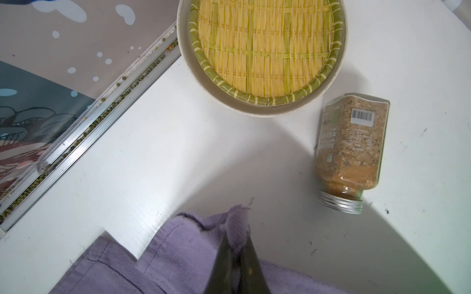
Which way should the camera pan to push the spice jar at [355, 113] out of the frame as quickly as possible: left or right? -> left
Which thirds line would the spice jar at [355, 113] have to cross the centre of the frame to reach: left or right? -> left
